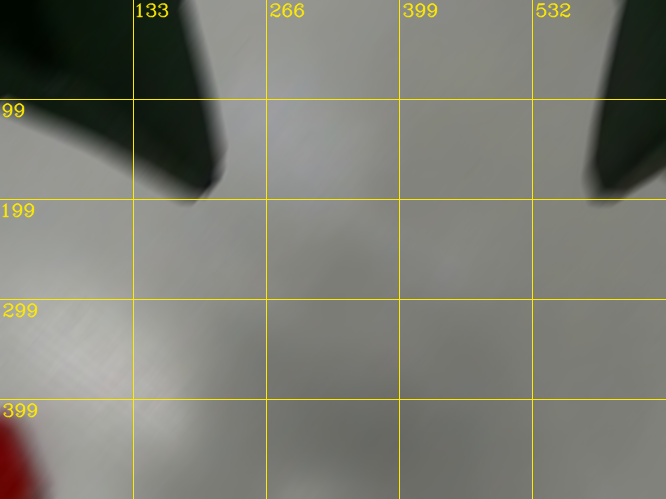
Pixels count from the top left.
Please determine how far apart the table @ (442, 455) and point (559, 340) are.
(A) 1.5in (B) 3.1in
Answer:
(B) 3.1in
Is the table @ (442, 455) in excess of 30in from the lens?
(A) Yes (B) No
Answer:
(B) No
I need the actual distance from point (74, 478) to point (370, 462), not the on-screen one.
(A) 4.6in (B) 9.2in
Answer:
(A) 4.6in
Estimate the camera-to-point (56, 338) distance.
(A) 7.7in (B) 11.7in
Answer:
(B) 11.7in
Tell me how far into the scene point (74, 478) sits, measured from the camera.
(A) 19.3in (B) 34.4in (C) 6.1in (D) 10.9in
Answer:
(D) 10.9in
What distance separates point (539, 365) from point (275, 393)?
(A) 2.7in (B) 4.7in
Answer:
(B) 4.7in
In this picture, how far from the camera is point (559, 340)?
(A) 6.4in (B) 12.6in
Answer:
(B) 12.6in
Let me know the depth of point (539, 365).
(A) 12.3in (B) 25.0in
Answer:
(A) 12.3in
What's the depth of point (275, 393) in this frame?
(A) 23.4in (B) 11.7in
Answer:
(B) 11.7in
